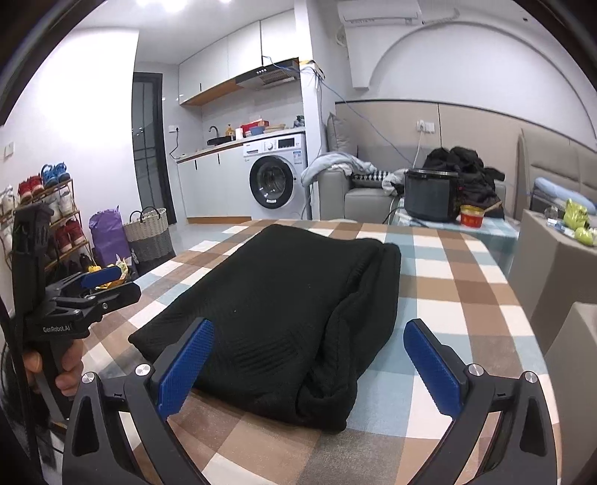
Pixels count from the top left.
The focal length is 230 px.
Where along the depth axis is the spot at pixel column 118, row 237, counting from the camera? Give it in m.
I'd say 1.122m.
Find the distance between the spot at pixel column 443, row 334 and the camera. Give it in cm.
The depth is 20.4cm.
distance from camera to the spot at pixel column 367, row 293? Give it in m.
Roughly 0.250m from the viewpoint.
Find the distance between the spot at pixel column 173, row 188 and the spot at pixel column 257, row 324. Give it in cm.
294.6cm or so.
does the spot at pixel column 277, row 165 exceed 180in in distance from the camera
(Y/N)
N
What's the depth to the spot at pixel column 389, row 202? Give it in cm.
Depth: 142.3cm.
